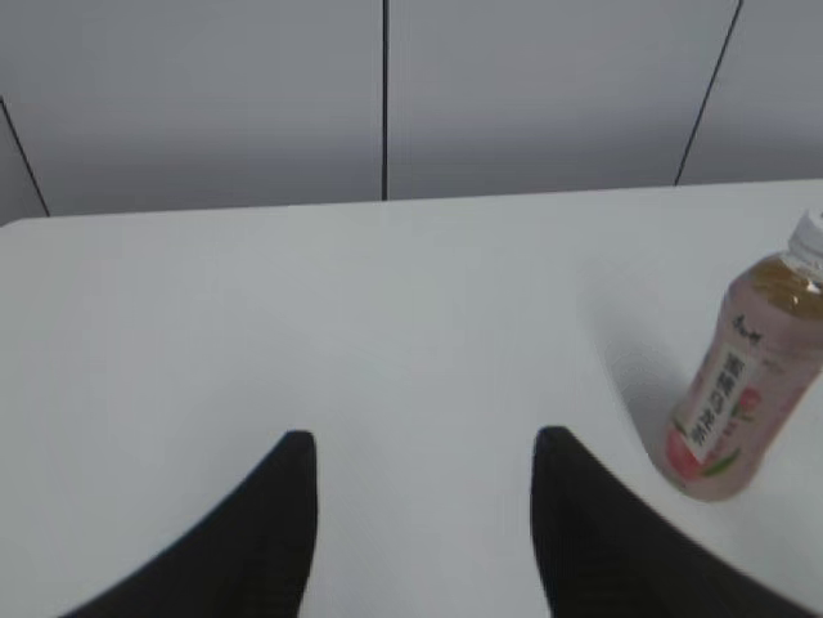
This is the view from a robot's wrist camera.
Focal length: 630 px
In the direction the gripper is pointing, how far off is the cap near 810,238? Measure in centimetres. Roughly is fine. Just the number.
Answer: 20
lateral offset of the cap near 810,238 from the gripper fingers? Measure in centimetres. Roughly is fine. Just the number. Count right as positive.
Answer: +19
